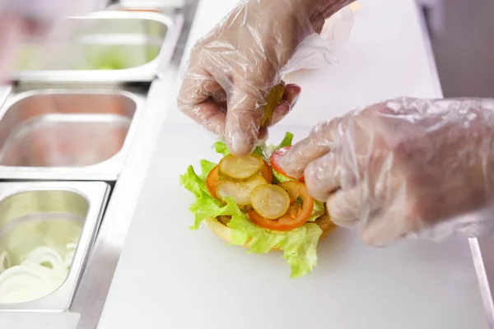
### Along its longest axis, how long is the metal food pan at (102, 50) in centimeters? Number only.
19.4

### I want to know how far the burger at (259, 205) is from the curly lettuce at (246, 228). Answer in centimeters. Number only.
2.3

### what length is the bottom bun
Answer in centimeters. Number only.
10.7

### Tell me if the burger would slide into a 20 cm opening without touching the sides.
Yes.

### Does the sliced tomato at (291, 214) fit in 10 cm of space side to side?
Yes.

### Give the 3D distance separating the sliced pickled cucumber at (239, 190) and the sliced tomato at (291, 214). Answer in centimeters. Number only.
5.0

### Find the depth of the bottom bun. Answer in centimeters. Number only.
73.4

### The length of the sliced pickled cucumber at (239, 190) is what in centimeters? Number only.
4.3

